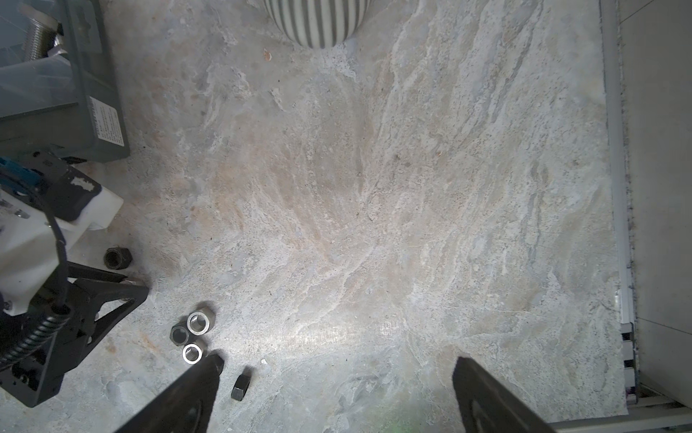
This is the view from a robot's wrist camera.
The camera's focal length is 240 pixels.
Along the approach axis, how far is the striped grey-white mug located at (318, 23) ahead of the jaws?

about 188 mm

